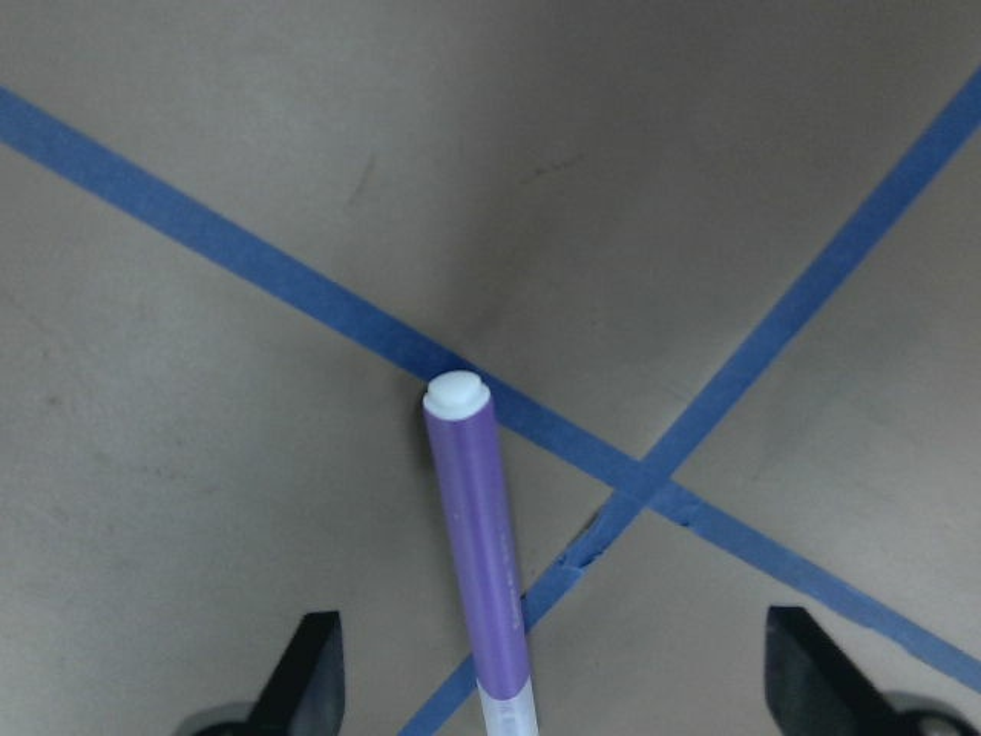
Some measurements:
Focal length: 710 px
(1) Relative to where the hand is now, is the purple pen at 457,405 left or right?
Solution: Left!
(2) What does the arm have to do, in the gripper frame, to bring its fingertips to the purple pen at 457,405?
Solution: Left by 21 mm, up by 49 mm, forward by 5 mm
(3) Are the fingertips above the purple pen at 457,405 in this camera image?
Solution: No
